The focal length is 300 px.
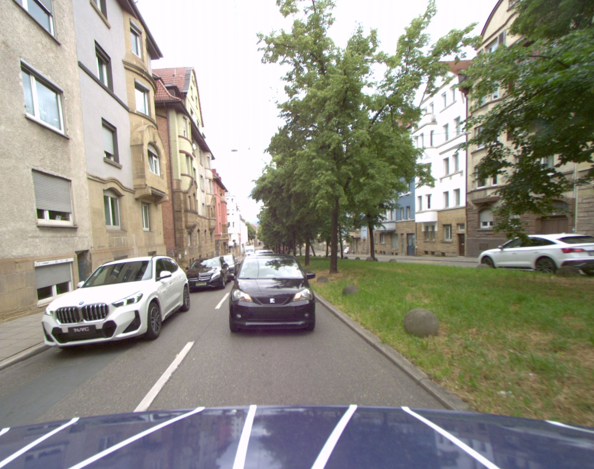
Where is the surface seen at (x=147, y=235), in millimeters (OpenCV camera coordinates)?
(-8903, 37, 16443)

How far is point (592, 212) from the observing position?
1898 centimetres

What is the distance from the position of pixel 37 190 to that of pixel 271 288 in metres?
8.40

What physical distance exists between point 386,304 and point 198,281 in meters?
7.58

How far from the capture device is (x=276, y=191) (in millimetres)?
19181

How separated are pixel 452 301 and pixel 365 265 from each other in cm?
1146

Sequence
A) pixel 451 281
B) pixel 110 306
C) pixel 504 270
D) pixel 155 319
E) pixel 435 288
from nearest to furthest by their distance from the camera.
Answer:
pixel 110 306 < pixel 155 319 < pixel 435 288 < pixel 451 281 < pixel 504 270

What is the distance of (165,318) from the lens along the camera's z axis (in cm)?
593

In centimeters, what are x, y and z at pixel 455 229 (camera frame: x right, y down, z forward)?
(1445, -30, 3049)

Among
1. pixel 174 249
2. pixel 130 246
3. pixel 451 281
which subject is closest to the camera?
pixel 451 281

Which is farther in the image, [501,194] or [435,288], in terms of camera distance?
[435,288]

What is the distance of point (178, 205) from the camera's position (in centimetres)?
2426

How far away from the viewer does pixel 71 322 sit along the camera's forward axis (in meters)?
4.06

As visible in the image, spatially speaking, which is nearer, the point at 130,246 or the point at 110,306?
the point at 110,306

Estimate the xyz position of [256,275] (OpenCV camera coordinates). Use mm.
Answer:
(-1034, 1032, 7182)

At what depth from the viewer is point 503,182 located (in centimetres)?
946

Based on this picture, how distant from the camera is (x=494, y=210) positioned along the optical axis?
29.9 feet

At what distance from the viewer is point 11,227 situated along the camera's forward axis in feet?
22.9

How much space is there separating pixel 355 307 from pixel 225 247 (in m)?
48.4

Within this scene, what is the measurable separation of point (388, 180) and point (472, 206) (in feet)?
67.0

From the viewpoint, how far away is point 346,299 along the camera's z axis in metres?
8.26

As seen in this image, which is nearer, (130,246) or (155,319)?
(155,319)

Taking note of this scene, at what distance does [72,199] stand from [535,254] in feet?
58.3
